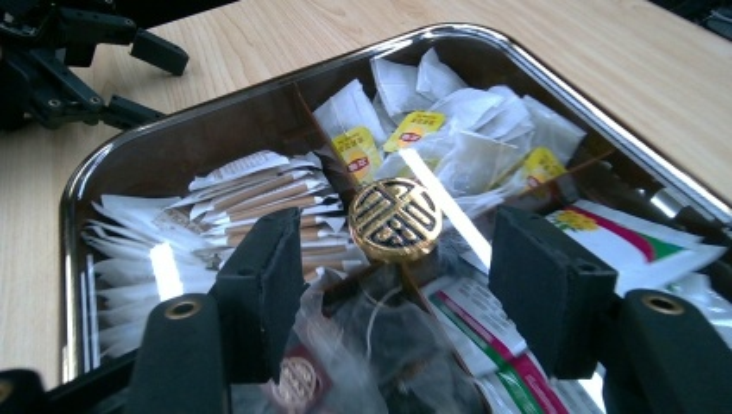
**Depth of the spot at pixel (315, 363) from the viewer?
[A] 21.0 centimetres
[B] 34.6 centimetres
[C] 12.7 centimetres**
[C]

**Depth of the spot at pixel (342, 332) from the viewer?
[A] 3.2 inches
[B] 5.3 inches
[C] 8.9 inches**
[B]

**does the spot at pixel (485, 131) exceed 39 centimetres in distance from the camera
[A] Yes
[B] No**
[B]

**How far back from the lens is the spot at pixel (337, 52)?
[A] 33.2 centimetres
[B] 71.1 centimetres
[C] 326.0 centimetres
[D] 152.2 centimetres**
[A]

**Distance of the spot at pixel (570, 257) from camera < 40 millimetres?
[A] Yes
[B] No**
[B]

